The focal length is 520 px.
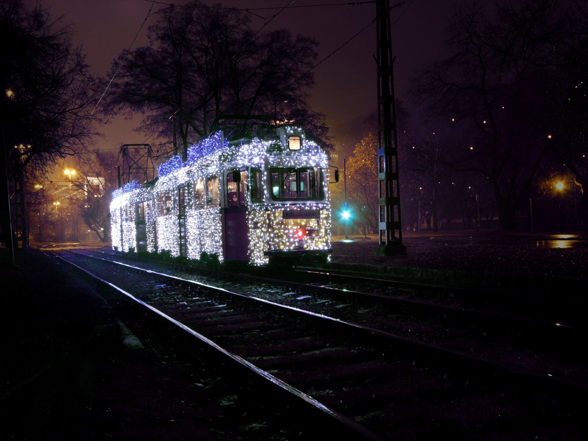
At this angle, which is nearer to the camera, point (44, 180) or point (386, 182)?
point (386, 182)

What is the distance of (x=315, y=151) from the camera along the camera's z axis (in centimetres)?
1429

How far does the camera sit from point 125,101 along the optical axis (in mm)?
28979

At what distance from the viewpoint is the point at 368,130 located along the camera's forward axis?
4750 cm

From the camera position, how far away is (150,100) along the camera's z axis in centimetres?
2969

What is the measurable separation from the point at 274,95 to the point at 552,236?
17.6m

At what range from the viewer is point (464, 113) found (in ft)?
112

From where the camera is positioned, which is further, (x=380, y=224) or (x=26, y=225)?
(x=26, y=225)

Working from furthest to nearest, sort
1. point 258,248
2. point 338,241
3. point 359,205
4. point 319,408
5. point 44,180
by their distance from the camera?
point 359,205 > point 338,241 > point 44,180 > point 258,248 > point 319,408

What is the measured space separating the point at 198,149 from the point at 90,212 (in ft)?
182

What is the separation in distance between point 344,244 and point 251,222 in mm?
16310

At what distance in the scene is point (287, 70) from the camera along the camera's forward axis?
29.7 metres

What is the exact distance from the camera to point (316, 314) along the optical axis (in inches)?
305

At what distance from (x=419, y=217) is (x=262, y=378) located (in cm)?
5251

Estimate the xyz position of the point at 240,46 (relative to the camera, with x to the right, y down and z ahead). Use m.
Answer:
(-2.95, -9.68, 28.90)

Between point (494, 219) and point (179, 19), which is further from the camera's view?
point (494, 219)

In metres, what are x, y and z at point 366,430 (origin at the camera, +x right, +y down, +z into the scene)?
(0.48, 1.40, 3.44)

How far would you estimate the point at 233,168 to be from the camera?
13960 millimetres

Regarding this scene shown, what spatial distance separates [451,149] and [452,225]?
108 feet

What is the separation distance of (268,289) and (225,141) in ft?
16.2

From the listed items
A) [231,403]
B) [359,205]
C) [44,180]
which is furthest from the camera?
[359,205]

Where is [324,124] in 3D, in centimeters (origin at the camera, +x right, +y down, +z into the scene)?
(180, -565, 3041)

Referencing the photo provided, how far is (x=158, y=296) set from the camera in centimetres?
1194
